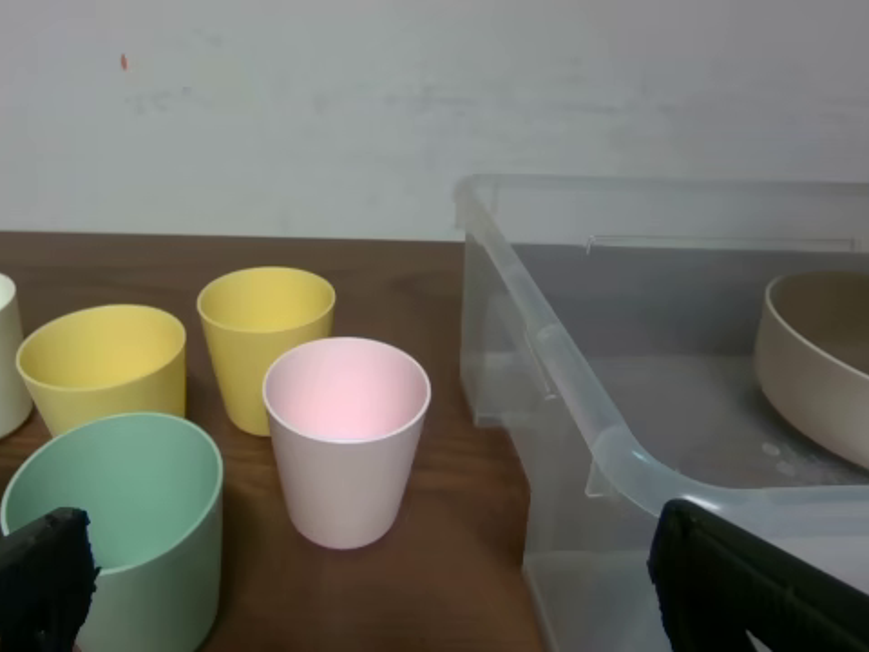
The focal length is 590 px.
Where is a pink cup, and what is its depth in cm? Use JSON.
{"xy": [346, 383], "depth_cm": 30.4}
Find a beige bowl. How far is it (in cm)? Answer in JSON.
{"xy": [846, 345], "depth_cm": 37.7}
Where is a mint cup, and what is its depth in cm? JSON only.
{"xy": [133, 469], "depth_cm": 25.3}
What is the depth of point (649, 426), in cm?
36.4
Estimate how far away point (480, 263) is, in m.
0.295
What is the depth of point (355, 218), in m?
0.589
